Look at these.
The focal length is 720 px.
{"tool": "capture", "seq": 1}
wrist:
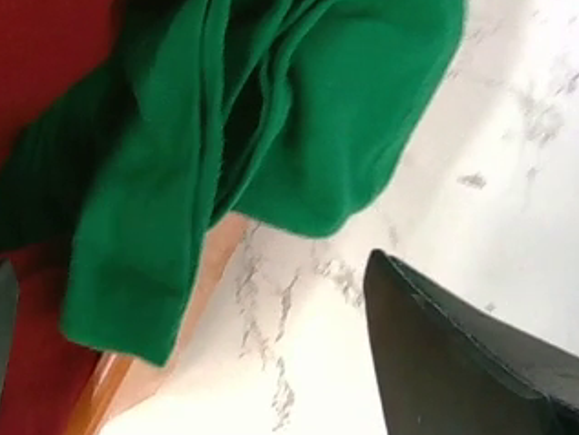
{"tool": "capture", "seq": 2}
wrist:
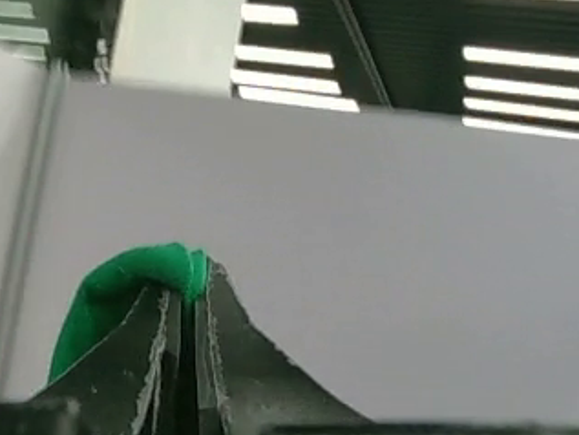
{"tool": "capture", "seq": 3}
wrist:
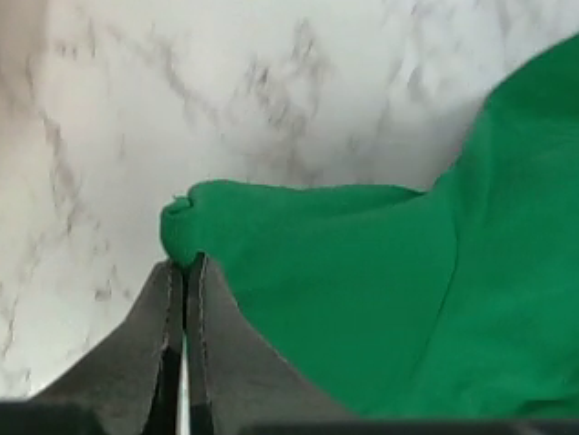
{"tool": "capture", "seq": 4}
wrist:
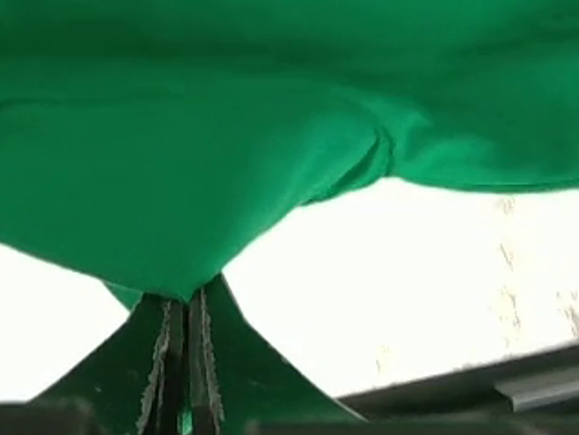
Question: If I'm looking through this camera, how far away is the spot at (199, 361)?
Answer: 9.4 centimeters.

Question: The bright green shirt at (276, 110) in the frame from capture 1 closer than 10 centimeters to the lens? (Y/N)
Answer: N.

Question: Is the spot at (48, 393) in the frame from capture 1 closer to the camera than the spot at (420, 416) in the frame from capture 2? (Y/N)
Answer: Y.

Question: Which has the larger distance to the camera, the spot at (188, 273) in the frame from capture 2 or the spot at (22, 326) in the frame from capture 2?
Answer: The spot at (22, 326) in the frame from capture 2.

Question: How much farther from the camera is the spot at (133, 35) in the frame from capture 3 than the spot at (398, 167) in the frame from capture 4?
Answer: 13.4 centimeters.

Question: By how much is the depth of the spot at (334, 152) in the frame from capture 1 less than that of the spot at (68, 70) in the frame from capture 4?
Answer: 7.9 centimeters.

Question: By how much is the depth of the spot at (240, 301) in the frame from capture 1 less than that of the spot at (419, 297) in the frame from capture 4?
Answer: 9.0 centimeters.

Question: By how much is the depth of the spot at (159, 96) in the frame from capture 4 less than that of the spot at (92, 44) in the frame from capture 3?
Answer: 20.8 centimeters.

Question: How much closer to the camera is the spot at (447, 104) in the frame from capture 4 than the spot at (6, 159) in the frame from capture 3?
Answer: 9.8 centimeters.

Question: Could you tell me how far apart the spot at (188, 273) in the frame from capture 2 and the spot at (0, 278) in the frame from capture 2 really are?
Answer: 97.2 centimeters.

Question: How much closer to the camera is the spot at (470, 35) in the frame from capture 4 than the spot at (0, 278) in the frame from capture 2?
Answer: 61.3 centimeters.

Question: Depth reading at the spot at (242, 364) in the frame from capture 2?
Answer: 9.1 centimeters.

